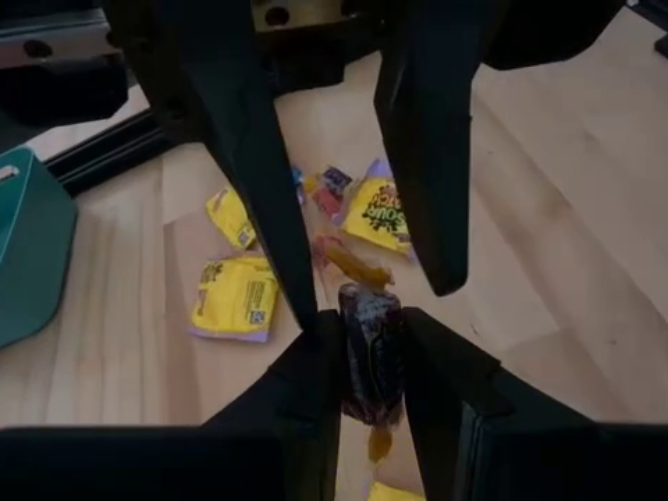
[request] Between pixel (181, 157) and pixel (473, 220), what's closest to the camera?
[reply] pixel (473, 220)
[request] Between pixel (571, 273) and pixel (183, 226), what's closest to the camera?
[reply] pixel (571, 273)
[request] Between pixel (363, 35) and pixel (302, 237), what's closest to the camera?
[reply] pixel (302, 237)
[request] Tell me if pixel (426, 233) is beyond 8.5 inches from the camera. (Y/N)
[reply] N
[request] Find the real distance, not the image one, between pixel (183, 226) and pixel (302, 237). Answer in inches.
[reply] 14.9 inches
